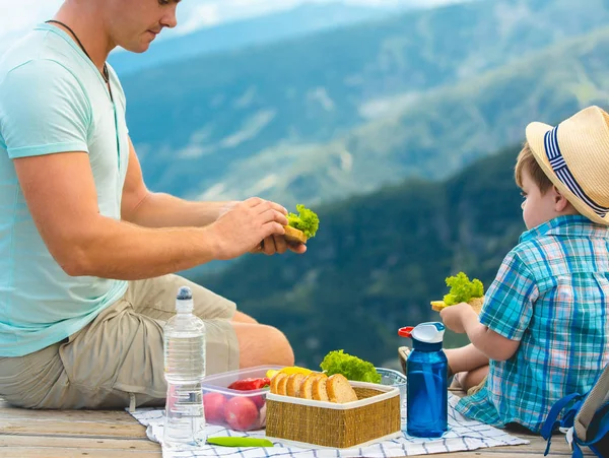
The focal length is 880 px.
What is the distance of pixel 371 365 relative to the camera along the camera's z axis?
3.39m

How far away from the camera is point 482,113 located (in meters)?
27.8

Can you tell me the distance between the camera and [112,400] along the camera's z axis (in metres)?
3.54

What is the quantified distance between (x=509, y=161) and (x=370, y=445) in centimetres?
2259

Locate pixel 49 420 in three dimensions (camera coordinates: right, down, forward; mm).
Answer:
(-967, 727, 3344)

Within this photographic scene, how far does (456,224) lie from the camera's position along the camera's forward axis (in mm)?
27203

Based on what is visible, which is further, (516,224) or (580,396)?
(516,224)

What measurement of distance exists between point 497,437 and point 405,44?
25.9 m

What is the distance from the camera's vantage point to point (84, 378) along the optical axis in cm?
341

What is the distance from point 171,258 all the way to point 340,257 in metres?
23.2

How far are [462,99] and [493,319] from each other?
25.0 meters

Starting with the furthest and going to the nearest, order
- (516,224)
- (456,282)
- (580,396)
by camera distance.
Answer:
1. (516,224)
2. (456,282)
3. (580,396)

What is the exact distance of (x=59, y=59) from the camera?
3.13 metres

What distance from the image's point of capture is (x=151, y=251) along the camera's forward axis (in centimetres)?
304

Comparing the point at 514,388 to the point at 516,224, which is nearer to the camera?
the point at 514,388

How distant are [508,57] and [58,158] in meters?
26.4

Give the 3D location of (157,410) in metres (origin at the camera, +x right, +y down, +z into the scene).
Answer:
(-0.58, 0.72, 3.52)

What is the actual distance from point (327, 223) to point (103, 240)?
22.1 m

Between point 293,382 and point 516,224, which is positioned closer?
point 293,382

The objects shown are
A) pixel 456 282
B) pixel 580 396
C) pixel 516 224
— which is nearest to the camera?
pixel 580 396

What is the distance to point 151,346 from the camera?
3.48 m

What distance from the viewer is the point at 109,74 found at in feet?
11.8

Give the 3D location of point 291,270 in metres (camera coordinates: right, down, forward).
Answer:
(-0.38, 1.26, 26.77)
